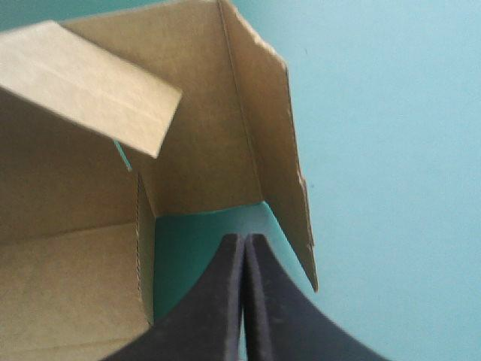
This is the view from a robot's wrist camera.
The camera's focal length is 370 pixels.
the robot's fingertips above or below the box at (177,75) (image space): Below
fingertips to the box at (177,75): Left by 4.5 cm, then up by 3.9 cm, then forward by 15.8 cm
